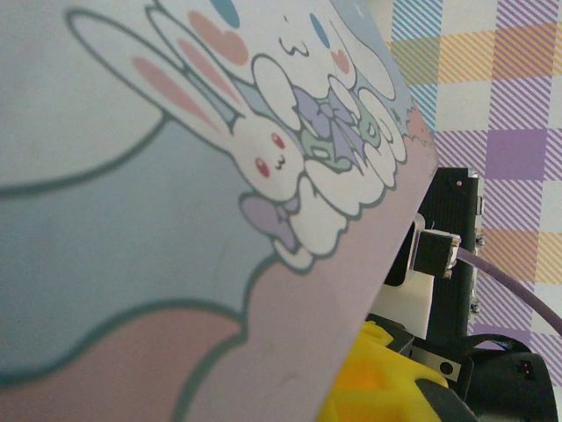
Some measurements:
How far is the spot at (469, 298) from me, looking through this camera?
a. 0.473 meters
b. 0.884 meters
a.
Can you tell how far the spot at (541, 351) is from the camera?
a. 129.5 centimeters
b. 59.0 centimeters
b.
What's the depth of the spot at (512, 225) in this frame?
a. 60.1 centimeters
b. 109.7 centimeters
a.
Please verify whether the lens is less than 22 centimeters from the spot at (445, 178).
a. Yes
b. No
b.
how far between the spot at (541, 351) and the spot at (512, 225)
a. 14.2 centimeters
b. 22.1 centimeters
b.
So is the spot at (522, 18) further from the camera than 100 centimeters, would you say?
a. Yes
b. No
b.
